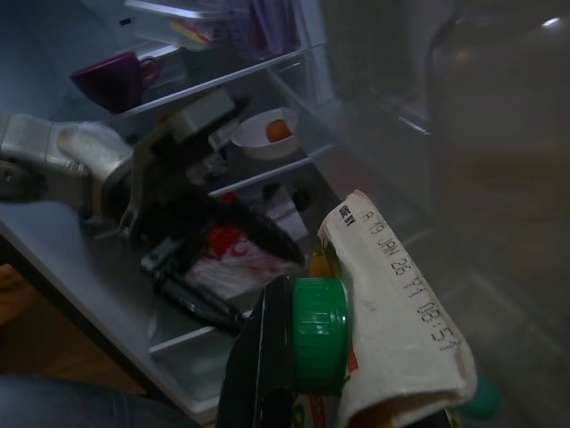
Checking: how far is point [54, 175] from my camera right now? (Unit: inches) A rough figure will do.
About 11 inches.
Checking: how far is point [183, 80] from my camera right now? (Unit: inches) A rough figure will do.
About 22 inches.
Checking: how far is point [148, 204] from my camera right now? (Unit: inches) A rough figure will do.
About 9 inches.
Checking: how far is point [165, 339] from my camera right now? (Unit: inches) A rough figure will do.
About 27 inches.
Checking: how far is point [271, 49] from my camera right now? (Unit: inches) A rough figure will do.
About 20 inches.
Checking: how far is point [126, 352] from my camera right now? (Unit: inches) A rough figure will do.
About 24 inches.
